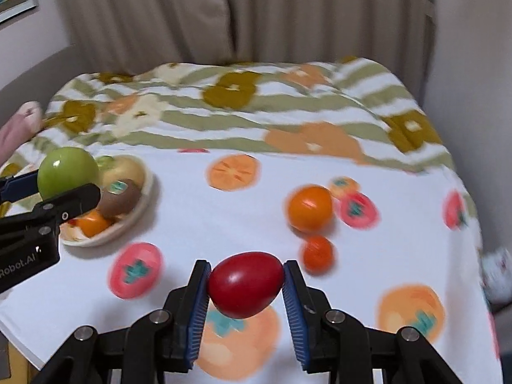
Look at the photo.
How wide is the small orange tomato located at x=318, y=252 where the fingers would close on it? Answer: 38 mm
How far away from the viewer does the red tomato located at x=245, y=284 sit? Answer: 102 mm
